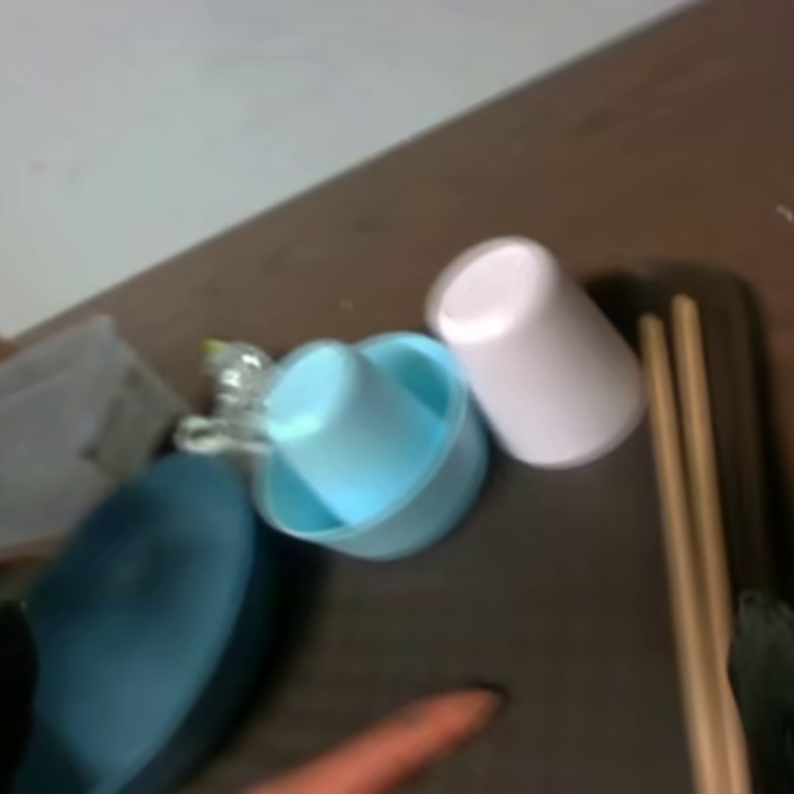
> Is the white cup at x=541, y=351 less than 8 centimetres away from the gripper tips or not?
No
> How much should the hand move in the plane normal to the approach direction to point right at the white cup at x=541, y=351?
Right by 6.9 centimetres, then down by 3.2 centimetres
